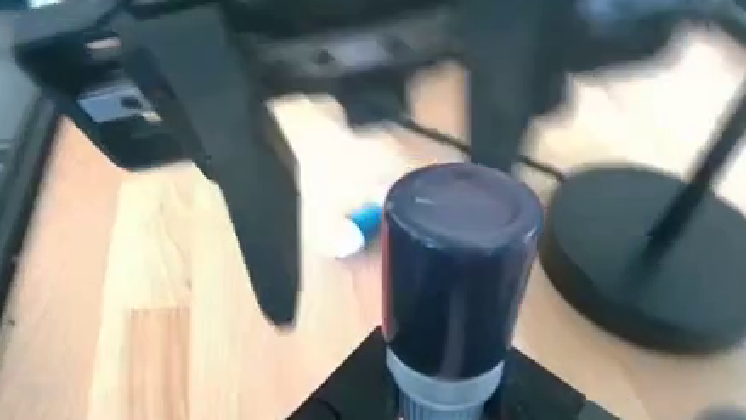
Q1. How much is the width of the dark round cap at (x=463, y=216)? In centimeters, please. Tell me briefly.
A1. In reality, the dark round cap at (x=463, y=216) is 2 centimeters wide.

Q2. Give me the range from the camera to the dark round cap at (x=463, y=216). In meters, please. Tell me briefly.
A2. Along the camera's viewing axis, the dark round cap at (x=463, y=216) is 0.07 meters out.

